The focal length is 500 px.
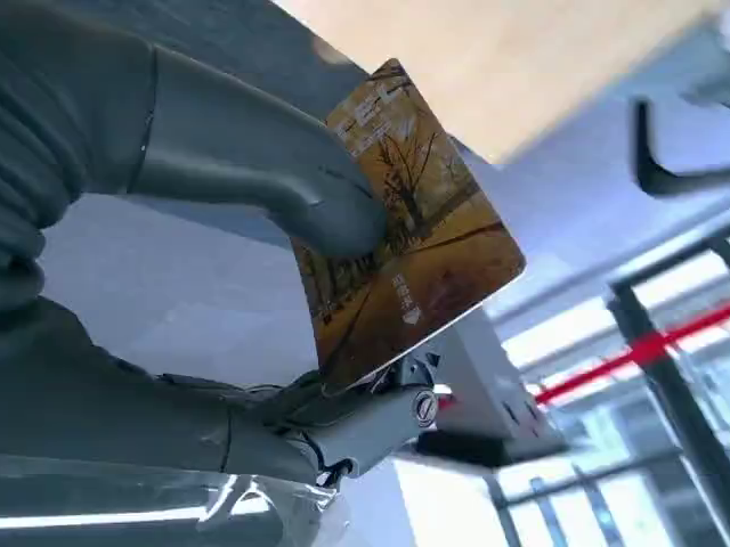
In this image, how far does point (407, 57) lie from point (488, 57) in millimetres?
75

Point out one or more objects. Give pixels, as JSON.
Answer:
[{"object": "card", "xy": [410, 260]}]

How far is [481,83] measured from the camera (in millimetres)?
441

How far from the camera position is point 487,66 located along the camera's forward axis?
426 mm

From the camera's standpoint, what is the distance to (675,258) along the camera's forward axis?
3252mm

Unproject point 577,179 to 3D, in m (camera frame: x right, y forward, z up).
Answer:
(0.968, 2.205, 0.428)

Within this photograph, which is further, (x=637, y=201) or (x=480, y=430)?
(x=637, y=201)

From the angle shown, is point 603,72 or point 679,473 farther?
point 679,473

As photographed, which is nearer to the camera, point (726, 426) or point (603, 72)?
point (603, 72)

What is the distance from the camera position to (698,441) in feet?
9.163

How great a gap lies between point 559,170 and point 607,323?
1821mm

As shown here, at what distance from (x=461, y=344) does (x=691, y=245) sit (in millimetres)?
2865

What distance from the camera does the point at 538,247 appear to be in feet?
8.973

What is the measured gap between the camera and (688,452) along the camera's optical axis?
280.0 cm

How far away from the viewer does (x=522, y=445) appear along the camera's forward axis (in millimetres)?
969

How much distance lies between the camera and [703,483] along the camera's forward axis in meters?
2.707

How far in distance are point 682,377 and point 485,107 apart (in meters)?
3.197

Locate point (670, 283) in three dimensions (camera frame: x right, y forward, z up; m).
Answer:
(2.091, 3.284, -0.066)
